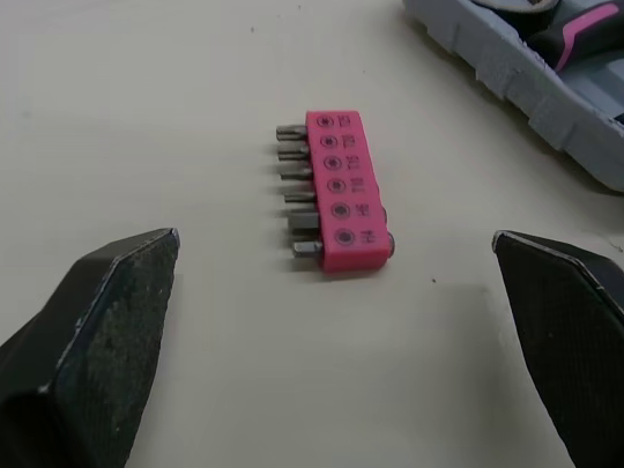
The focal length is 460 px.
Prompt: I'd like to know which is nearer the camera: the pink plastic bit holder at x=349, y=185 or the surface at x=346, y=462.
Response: the surface at x=346, y=462

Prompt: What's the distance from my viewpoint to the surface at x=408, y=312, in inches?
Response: 4.0 in

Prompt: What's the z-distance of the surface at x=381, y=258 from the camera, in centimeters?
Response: 10.2 cm

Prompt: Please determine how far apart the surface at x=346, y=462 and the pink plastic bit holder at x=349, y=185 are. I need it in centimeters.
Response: 6.0 cm

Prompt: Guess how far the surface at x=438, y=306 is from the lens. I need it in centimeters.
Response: 10.2 cm

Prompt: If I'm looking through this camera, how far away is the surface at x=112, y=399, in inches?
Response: 2.7 in

